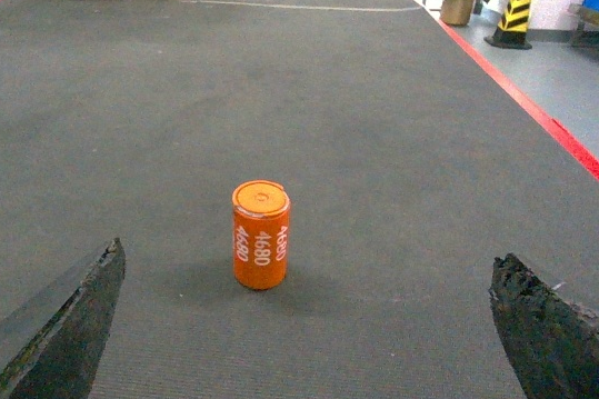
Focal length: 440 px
Along the approach vector, what's the offset from the TCP to the orange cap located at (259, 234), in cm? Answer: Around 18.2 centimeters.
Q: lateral offset of the orange cap located at (259, 234) from the end effector's fingertips. Use cm. Answer: 0.4 centimeters left.
